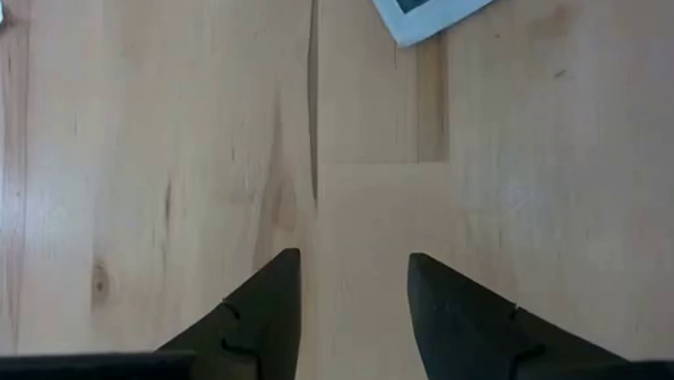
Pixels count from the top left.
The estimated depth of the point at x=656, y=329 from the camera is 12.6 cm.
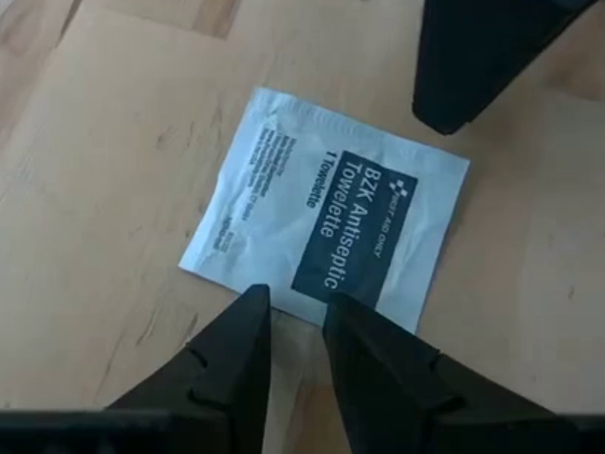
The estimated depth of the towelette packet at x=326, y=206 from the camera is 10.8 cm.
